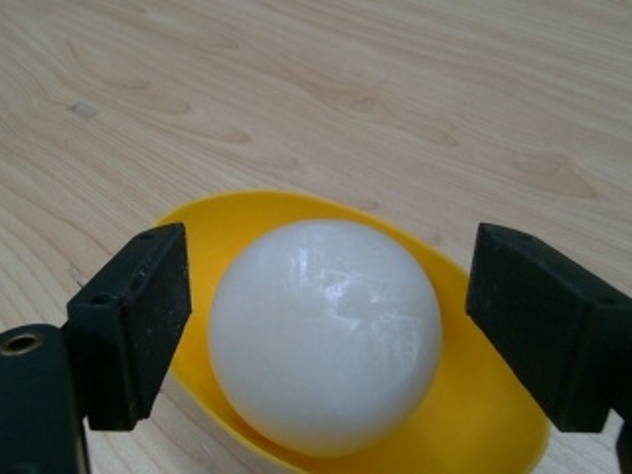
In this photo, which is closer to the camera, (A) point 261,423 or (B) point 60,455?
(B) point 60,455

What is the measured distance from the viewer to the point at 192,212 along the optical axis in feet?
0.484

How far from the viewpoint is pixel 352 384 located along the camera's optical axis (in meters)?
0.105

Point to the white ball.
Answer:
(324, 336)

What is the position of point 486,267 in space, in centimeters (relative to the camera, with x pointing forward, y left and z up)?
(9.5, -3.7, -0.7)

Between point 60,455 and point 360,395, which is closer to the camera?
point 60,455

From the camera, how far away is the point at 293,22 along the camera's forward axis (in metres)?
0.301

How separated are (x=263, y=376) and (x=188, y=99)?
0.211 metres

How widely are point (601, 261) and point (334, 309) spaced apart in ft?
0.452

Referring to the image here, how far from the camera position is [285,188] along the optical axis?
0.220 m

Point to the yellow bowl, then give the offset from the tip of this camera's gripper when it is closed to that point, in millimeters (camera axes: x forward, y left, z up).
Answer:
(471, 415), offset (9, -40, -43)

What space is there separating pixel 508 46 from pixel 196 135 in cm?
19.8

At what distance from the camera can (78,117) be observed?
264mm

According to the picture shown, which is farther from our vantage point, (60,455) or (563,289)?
(563,289)

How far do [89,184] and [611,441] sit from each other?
0.258 metres

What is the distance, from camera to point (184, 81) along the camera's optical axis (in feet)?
0.903

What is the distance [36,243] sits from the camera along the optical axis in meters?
0.213

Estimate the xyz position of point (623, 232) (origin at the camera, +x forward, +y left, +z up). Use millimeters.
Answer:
(194, -134, 2)

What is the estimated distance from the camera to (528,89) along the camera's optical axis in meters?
0.247
